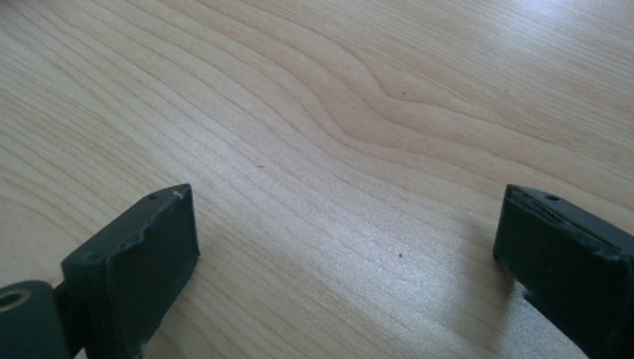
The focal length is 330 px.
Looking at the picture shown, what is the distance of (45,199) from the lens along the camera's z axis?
0.354ft

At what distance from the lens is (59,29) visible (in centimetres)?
14.6

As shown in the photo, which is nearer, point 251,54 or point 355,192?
point 355,192

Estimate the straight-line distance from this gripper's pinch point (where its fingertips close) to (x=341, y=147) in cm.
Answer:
1.8

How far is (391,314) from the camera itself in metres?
0.091

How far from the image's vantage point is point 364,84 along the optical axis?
13.0 centimetres

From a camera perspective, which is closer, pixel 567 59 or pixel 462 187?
pixel 462 187

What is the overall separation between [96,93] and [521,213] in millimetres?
152

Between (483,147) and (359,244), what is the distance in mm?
58

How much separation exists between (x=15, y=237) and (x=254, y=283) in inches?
3.09

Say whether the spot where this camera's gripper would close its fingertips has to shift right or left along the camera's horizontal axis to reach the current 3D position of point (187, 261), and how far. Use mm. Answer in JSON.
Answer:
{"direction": "left", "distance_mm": 43}

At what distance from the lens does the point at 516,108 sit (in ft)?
0.406

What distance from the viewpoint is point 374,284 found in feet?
0.311

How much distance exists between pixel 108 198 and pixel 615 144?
178mm

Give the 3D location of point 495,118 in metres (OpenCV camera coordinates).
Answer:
(0.067, -0.023, 0.122)

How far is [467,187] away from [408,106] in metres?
0.037

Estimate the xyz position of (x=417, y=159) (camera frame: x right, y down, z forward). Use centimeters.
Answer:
(3.6, -0.7, 11.4)

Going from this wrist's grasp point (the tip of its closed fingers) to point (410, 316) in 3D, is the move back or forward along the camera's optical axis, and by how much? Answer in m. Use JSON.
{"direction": "back", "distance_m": 0.022}

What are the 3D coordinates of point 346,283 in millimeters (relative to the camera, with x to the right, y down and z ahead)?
(9, 31, 95)

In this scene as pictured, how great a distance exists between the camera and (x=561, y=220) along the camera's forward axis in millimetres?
67

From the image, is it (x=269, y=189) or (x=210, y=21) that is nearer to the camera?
(x=269, y=189)

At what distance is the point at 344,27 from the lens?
0.475ft

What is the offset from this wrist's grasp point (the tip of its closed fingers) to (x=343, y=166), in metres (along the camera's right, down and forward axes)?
(0.000, -0.011, 0.000)

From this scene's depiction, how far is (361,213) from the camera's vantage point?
0.105 metres

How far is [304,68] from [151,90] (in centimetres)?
6.2
